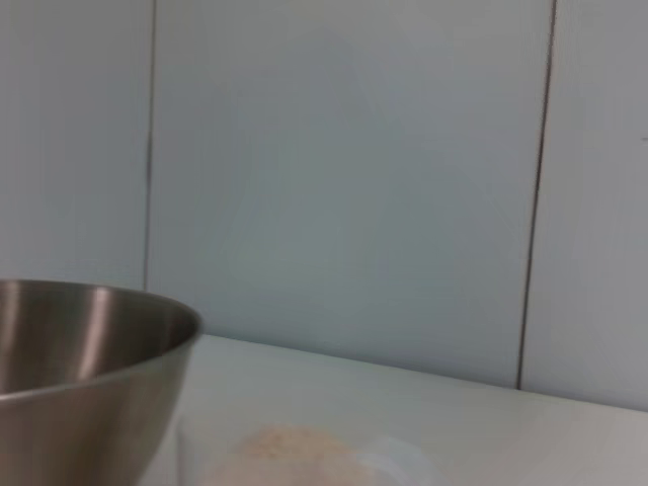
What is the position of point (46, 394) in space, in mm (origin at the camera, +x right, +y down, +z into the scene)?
(-90, 47, 196)

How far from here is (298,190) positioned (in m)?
0.60

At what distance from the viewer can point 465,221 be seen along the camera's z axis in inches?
21.05

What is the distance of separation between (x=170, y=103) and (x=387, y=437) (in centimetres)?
42.8

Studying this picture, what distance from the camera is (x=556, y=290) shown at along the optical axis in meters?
0.51

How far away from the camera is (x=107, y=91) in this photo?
0.69 metres

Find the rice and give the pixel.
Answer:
(289, 456)

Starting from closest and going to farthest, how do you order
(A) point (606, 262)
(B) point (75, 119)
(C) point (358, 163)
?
(A) point (606, 262) < (C) point (358, 163) < (B) point (75, 119)

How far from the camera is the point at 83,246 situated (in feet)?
2.38

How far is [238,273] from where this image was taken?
0.64 metres

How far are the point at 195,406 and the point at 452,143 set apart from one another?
0.30 m

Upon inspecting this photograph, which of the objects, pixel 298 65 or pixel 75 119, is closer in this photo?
pixel 298 65

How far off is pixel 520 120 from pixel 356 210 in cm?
16.4

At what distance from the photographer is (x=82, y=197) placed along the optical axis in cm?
71.8

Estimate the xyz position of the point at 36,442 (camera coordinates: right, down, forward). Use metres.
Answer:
(-0.094, 0.064, 0.199)

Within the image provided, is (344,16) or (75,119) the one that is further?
(75,119)

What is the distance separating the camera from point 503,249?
52.3 cm

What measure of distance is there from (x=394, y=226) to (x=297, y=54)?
0.19 meters
